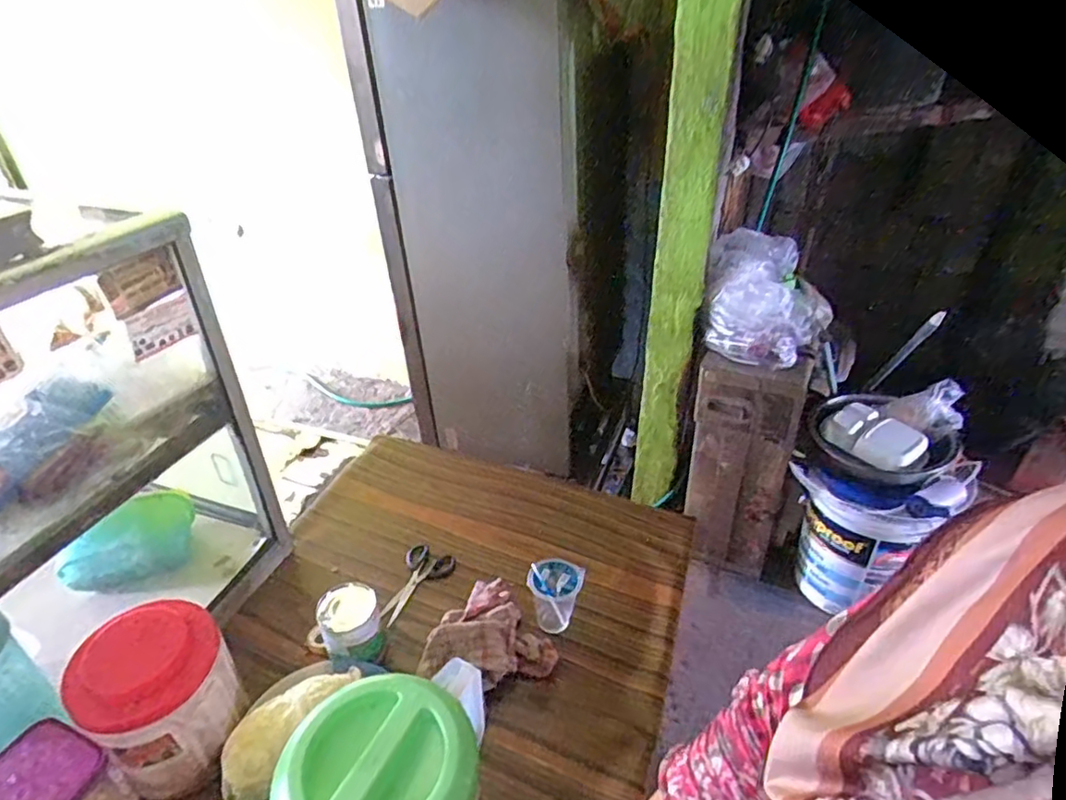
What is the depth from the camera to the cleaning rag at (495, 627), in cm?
84.4
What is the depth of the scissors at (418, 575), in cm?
93.1
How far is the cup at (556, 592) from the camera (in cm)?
86.3
